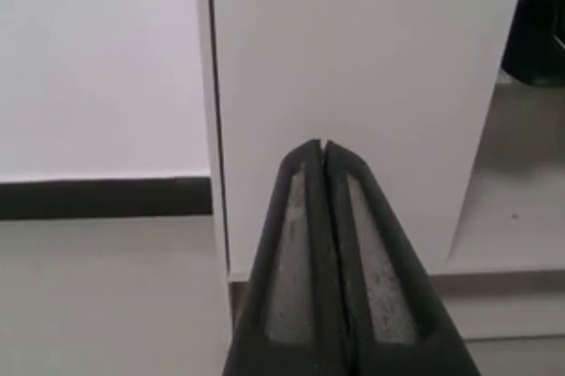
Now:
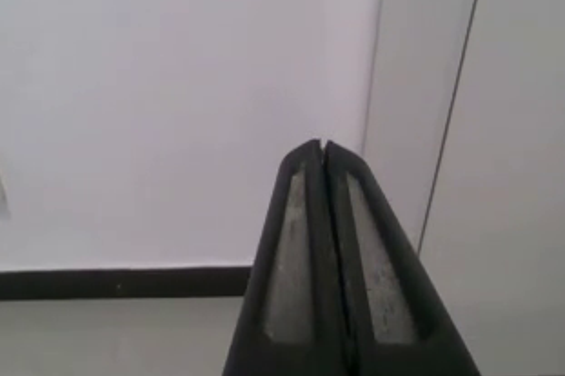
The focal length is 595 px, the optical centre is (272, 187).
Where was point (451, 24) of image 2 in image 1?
out of view
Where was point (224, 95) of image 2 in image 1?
out of view
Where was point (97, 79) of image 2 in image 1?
out of view
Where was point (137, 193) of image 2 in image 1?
out of view
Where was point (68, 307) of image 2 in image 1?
out of view
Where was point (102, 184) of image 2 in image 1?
out of view
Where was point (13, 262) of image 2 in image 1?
out of view
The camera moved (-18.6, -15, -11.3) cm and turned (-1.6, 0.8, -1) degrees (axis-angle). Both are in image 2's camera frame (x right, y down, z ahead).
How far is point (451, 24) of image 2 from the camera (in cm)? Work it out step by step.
Same point in image 1: out of view, so can't triangulate
Estimated depth ≈ 41.2 cm
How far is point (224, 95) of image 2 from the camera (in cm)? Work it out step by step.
Same point in image 1: out of view, so can't triangulate
Estimated depth ≈ 69.9 cm
